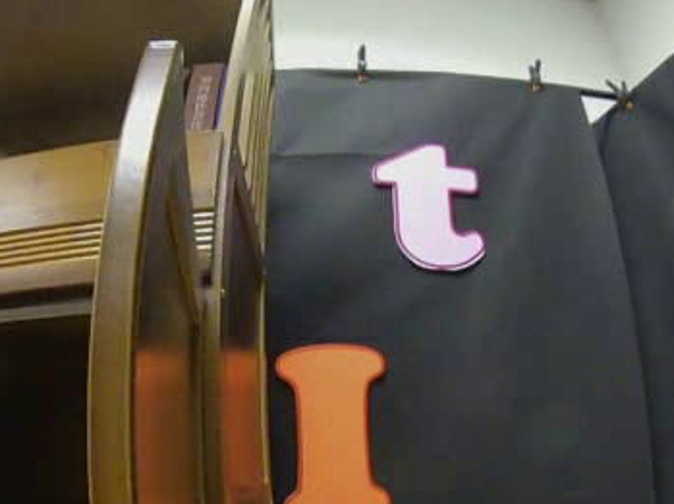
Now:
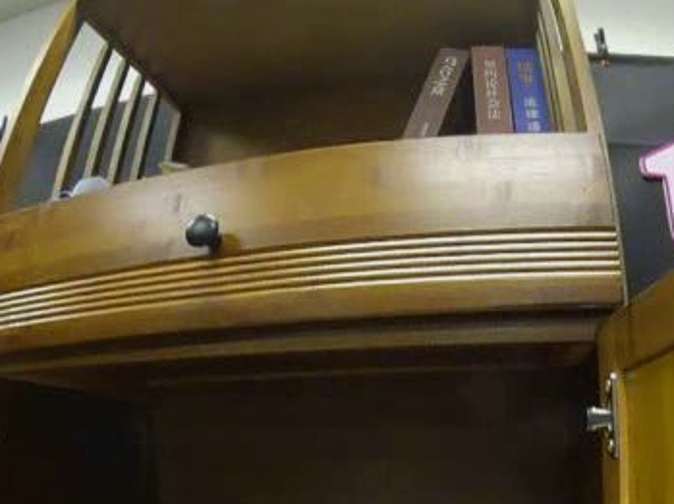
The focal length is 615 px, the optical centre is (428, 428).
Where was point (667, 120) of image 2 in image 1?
[408, 131]
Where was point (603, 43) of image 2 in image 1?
[363, 60]
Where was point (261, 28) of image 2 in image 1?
[28, 49]
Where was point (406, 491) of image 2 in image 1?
hidden
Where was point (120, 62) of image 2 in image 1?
out of view
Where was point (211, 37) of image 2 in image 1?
out of view
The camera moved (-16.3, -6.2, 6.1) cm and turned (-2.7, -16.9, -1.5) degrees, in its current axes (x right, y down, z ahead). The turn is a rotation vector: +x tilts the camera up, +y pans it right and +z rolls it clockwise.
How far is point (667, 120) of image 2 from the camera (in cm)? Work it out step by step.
Same point in image 1: (408, 131)
Lens distortion: too large to triangulate
Estimated depth ≈ 100.9 cm
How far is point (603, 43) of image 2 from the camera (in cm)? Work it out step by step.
Same point in image 1: (363, 60)
Lens distortion: too large to triangulate
Estimated depth ≈ 106.0 cm
